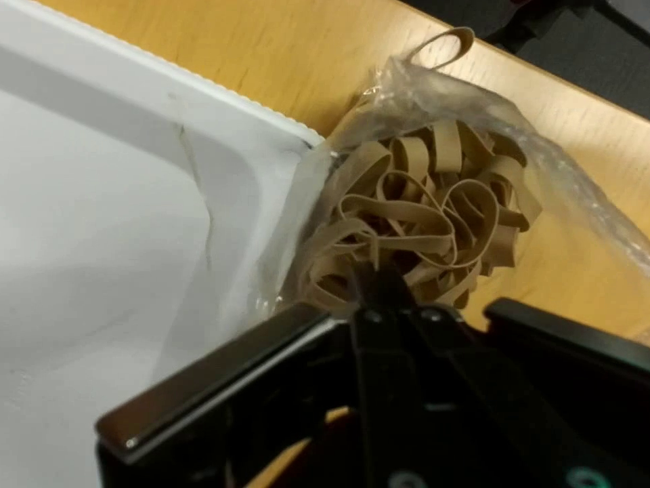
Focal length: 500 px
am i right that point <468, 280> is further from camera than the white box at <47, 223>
yes
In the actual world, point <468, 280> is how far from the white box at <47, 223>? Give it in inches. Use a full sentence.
The actual distance between point <468, 280> and the white box at <47, 223> is close to 8.4 in.
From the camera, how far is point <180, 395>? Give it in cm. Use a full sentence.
Looking through the camera, point <180, 395> is about 9.3 cm away.
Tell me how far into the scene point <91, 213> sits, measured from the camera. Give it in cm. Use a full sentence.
Seen from the camera, point <91, 213> lies at a depth of 23.3 cm.
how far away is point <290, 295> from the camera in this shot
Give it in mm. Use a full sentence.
Seen from the camera, point <290, 295> lies at a depth of 255 mm.
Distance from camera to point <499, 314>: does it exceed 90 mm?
yes
